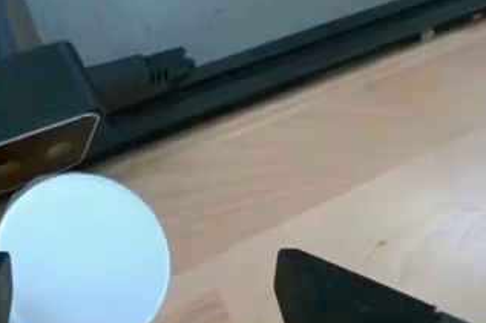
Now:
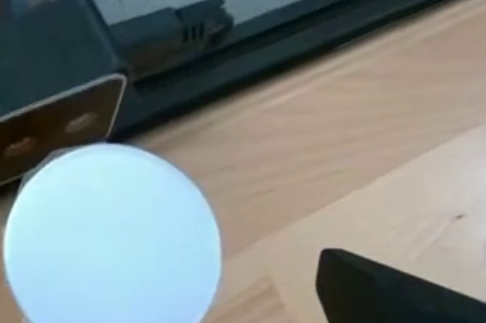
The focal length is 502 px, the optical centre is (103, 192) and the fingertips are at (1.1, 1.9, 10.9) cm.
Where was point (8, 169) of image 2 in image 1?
out of view
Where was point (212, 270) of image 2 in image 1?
[162, 279]
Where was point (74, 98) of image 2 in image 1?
[55, 131]
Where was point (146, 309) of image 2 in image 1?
[107, 311]
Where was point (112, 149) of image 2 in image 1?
[85, 177]
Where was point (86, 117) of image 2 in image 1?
[63, 145]
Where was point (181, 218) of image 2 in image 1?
[138, 238]
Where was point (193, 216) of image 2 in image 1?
[149, 235]
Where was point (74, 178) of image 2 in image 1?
[53, 201]
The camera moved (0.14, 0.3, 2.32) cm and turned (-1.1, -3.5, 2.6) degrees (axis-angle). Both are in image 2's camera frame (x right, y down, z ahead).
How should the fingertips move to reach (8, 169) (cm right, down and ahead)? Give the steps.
In image 1: out of view, so can't triangulate
Depth by eye: about 14.8 cm
Right of the camera = (x - centre x) * depth / focal length = (8 - 103) * 14.8 / 502 = -2.8 cm
Down from the camera = (y - centre y) * depth / focal length = (169 - 192) * 14.8 / 502 = -0.7 cm
Offset = (right, down, depth) - fingertips = (-2.8, -0.7, 14.8) - (1.1, 1.9, 10.9) = (-3.9, -2.6, 3.9) cm
If I closed now, would that point be between the fingertips? no
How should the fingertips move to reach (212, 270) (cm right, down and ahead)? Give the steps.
In image 1: (162, 279)
Lens distortion: small
With the camera's turn undone = (162, 279) rotated by (1.1, 3.5, -2.6) degrees = (197, 266)
Disparity in x = 197 - 212 = -15 px
Pixels from centre = 197 - 103 = 94 px
Depth = (focal length * move right - pixels from centre * move ahead) / disparity = (502 * 0.14 - 94 * 2.32) / (-15) = (70.28 - 218.08) / (-15) = -147.8 / (-15) = 9.9 cm
Right of the camera = (x - centre x) * depth / focal length = (212 - 103) * 9.9 / 502 = 2.1 cm
Down from the camera = (y - centre y) * depth / focal length = (270 - 192) * 9.9 / 502 = 1.5 cm
Offset = (right, down, depth) - fingertips = (2.1, 1.5, 9.9) - (1.1, 1.9, 10.9) = (1.0, -0.4, -1.0) cm
If I closed now, would that point be between the fingertips? yes
